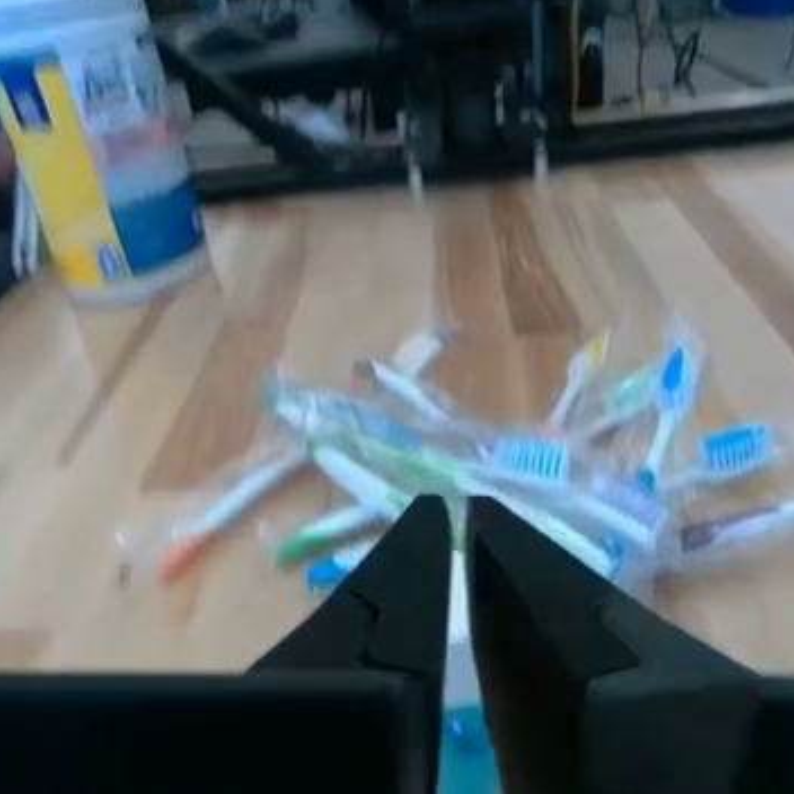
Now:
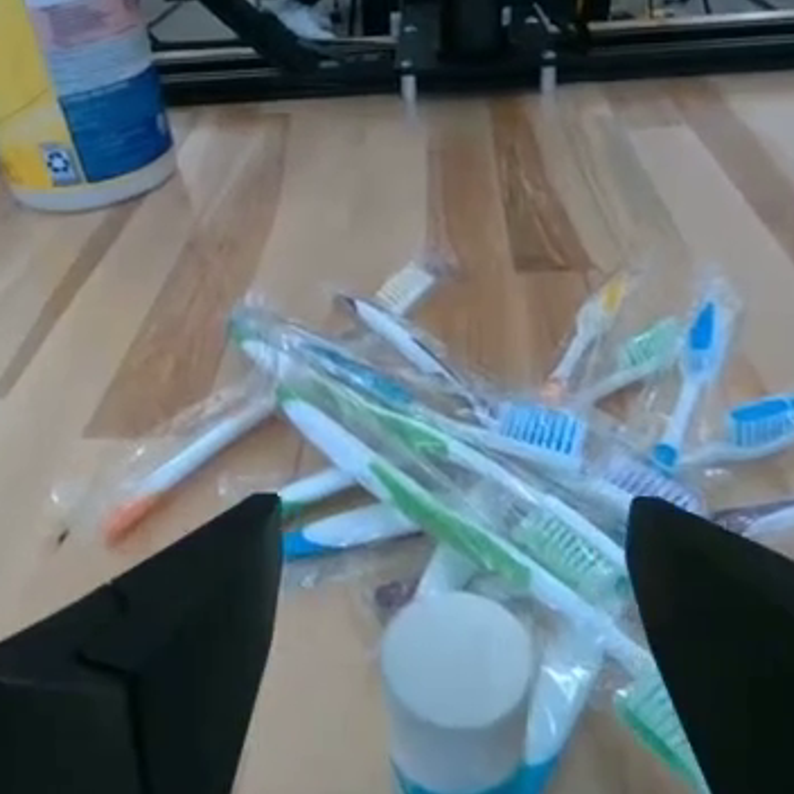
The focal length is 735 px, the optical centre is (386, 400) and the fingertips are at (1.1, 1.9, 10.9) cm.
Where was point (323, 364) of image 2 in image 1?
[346, 418]
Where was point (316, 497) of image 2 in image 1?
[345, 528]
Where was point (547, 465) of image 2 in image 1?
[539, 489]
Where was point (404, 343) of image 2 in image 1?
[416, 399]
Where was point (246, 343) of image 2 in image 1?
[279, 406]
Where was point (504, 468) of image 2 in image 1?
[503, 493]
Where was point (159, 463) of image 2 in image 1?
[206, 510]
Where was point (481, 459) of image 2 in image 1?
[484, 487]
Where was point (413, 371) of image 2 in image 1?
[424, 420]
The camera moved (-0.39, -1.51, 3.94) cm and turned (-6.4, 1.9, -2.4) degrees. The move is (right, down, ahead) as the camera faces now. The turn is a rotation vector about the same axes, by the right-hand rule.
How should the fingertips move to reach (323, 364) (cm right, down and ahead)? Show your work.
Match in image 1: (346, 418)
Lens distortion: small
With the camera's turn undone = (346, 418) rotated by (6.4, -1.9, 2.4) degrees = (322, 333)
Shift in y = 333 - 364 = -31 px
Pixels from centre = 333 - 400 = -67 px
Depth = (focal length * move down - pixels from centre * move ahead) / shift = (735 * (-1.51) - (-67) * 3.94) / (-31) = (-1109.85 - (-263.98)) / (-31) = -845.87 / (-31) = 27.3 cm
Right of the camera = (x - centre x) * depth / focal length = (323 - 386) * 27.3 / 735 = -2.3 cm
Down from the camera = (y - centre y) * depth / focal length = (364 - 400) * 27.3 / 735 = -1.3 cm
Offset = (right, down, depth) - fingertips = (-2.3, -1.3, 27.3) - (1.1, 1.9, 10.9) = (-3.4, -3.2, 16.4) cm
Between the fingers? no
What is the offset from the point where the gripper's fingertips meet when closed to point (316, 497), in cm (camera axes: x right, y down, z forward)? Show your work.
Match in image 1: (345, 528)
Lens distortion: small
With the camera's turn undone = (345, 528) rotated by (6.4, -1.9, 2.4) degrees = (318, 443)
Shift in y = 443 - 497 = -54 px
Pixels from centre = 443 - 400 = 43 px
Depth = (focal length * move down - pixels from centre * move ahead) / shift = (735 * (-1.51) - 43 * 3.94) / (-54) = (-1109.85 - 169.42) / (-54) = -1279.27 / (-54) = 23.7 cm
Right of the camera = (x - centre x) * depth / focal length = (316 - 386) * 23.7 / 735 = -2.3 cm
Down from the camera = (y - centre y) * depth / focal length = (497 - 400) * 23.7 / 735 = 3.1 cm
Offset = (right, down, depth) - fingertips = (-2.3, 3.1, 23.7) - (1.1, 1.9, 10.9) = (-3.4, 1.2, 12.8) cm
Between the fingers? no
